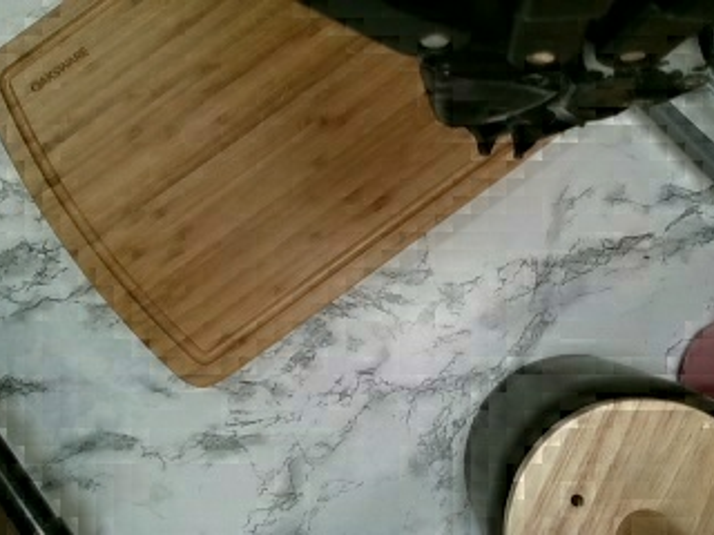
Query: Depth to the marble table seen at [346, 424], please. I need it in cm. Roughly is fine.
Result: 51 cm
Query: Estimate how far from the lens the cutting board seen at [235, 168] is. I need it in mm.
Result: 506 mm
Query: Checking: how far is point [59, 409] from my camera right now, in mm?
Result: 521 mm
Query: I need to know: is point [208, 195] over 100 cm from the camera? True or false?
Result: False
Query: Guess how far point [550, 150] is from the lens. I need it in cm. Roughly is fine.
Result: 51 cm
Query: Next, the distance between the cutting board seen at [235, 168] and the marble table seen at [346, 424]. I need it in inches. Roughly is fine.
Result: 8 in
